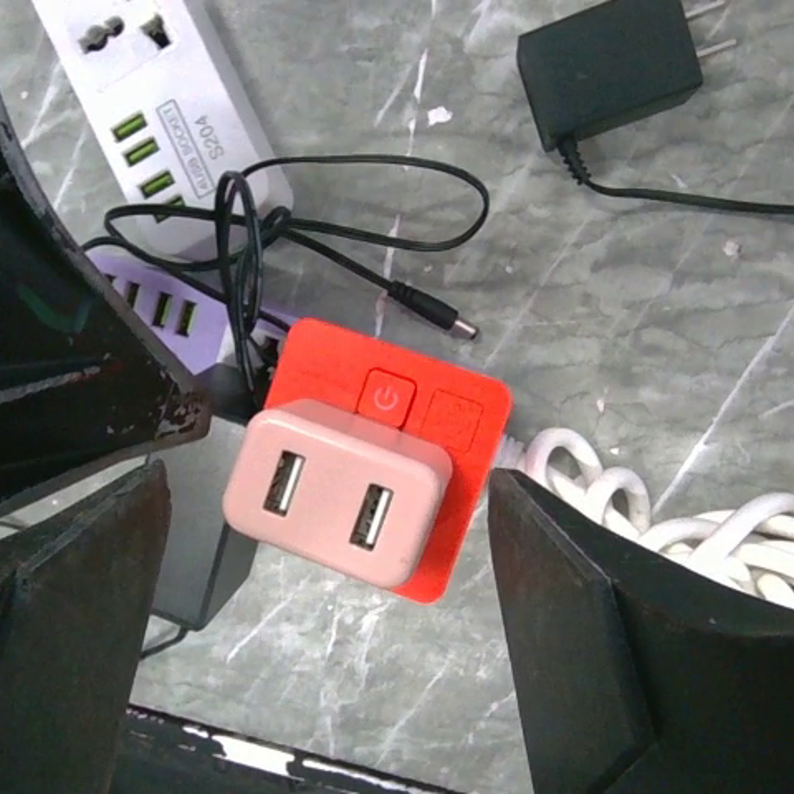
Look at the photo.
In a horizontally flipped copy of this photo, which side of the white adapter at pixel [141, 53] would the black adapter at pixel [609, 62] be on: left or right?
Left

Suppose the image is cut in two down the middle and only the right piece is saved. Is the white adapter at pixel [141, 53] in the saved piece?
No

